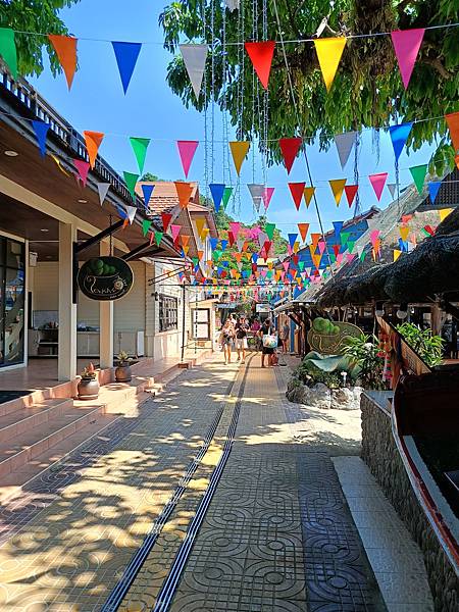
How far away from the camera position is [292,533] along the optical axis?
3.73 meters

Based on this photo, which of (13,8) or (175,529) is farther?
(13,8)

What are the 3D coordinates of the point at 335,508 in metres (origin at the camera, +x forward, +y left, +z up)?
(4.25, -0.96, -1.83)

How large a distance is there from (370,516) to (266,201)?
4526 millimetres

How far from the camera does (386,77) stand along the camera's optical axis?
5508mm

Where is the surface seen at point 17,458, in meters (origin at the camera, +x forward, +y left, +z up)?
(5.04, 2.28, -1.64)

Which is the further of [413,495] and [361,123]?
[361,123]

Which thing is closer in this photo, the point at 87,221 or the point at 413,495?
the point at 413,495

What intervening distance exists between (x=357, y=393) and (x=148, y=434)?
4500 millimetres

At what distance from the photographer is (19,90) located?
4.90 m

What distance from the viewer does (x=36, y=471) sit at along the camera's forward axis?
195 inches

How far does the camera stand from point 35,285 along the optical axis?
1464 centimetres

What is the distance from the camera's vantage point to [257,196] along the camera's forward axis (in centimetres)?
687

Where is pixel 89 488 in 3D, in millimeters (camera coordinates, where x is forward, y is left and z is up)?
(4672, 1398, -1815)

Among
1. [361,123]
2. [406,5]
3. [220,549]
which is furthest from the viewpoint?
[361,123]

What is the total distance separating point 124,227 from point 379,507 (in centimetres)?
788

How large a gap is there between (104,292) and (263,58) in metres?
5.82

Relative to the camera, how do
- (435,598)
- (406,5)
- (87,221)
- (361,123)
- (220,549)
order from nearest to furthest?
(435,598) < (220,549) < (406,5) < (361,123) < (87,221)

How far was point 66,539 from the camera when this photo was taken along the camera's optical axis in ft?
11.7

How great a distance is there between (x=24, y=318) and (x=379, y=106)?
898 cm

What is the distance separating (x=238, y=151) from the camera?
5.03 m

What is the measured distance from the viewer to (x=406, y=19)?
16.8ft

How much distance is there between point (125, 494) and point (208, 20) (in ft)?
18.2
